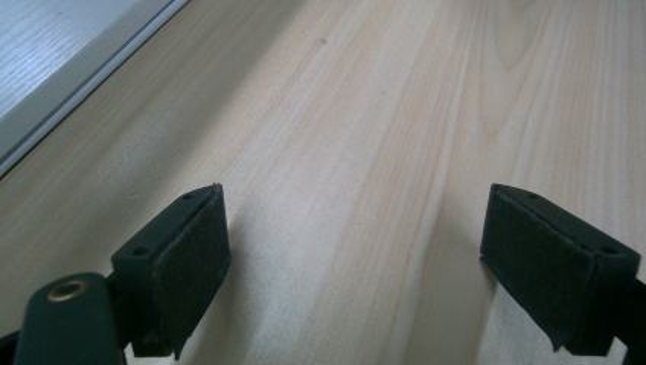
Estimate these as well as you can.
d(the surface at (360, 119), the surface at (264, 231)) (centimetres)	5.7
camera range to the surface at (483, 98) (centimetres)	13.3
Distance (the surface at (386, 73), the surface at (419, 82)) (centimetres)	1.4
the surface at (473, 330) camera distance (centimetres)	9.2
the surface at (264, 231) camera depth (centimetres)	10.6
